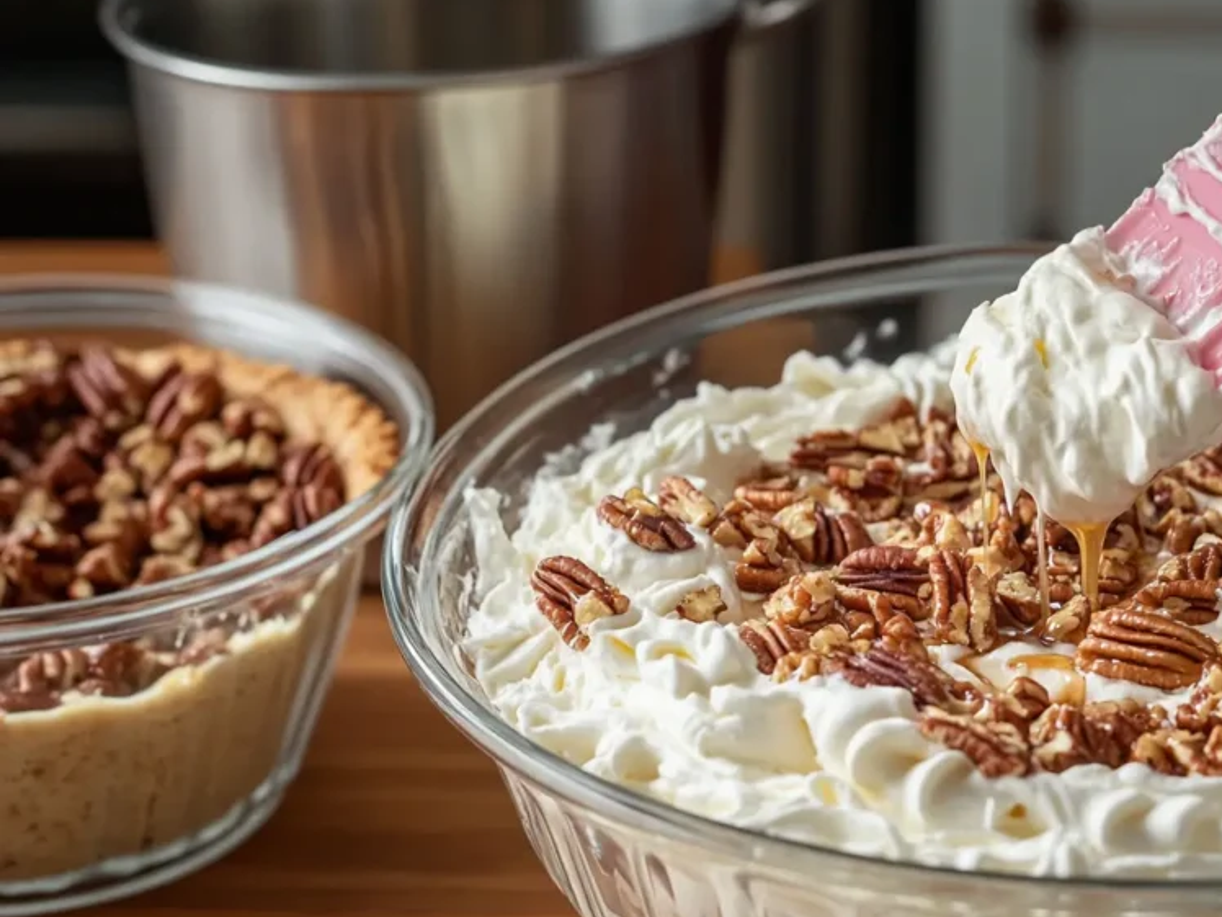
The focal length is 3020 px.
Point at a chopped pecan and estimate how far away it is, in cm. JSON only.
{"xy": [1142, 649], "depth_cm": 70.9}
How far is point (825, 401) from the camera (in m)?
0.858
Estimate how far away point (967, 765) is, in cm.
66.7
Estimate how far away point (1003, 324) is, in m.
0.752
